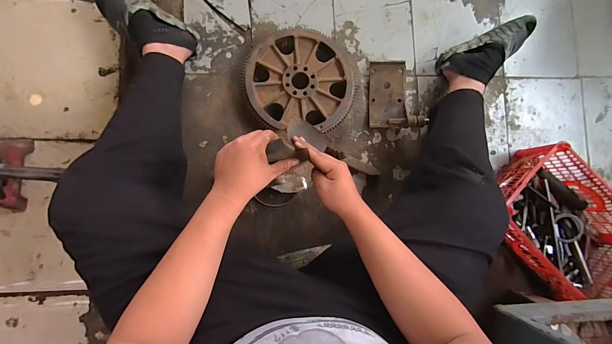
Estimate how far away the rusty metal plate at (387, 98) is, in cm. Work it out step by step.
Opposite edges: (387, 61), (387, 127)
Real size ≈ 20.2 cm
Size in the image = 127 - 61 = 66 px
Focal length ≈ 290 px
Depth = focal length × real size / size in the image = 290 × 20.2 / 66 = 88.8 cm
